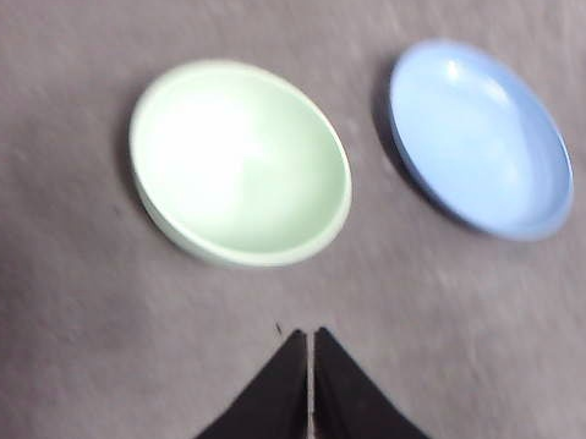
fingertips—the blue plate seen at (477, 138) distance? 17.1 inches.
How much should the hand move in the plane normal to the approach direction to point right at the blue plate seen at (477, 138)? Right 6.1 inches / down 1.8 inches.
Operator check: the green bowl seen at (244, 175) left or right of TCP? Left.
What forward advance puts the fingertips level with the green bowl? 10.1 inches.
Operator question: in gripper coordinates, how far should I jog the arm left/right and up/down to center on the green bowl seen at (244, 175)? Left 1.8 inches / down 1.5 inches.
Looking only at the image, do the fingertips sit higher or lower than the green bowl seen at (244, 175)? Lower.
